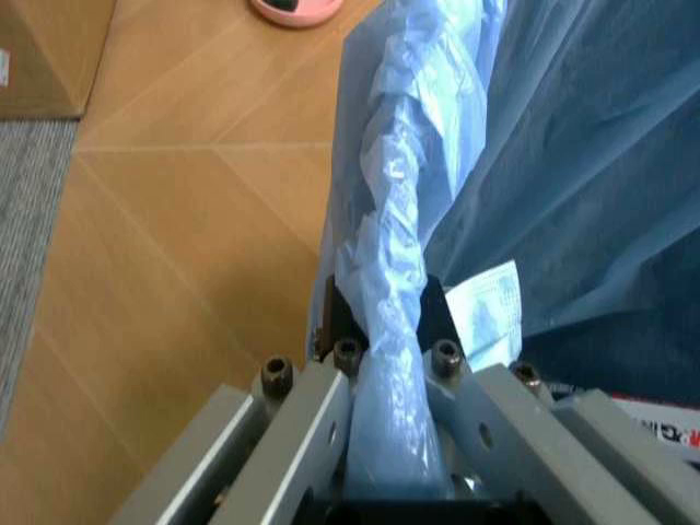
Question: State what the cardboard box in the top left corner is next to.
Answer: The cardboard box is next to a grey textured mat or carpet.

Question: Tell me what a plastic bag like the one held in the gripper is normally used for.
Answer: Holding or carrying things, such as rubbish

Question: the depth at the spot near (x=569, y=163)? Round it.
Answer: 7 in

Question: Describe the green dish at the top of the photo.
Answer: The dish at the top is pink rather than green, and only part of it is in view.

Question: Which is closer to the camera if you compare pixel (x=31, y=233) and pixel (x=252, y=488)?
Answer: Pixel (x=252, y=488)

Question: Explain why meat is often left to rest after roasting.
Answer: Resting lets the juices settle back through the meat, so less runs out when it is cut.

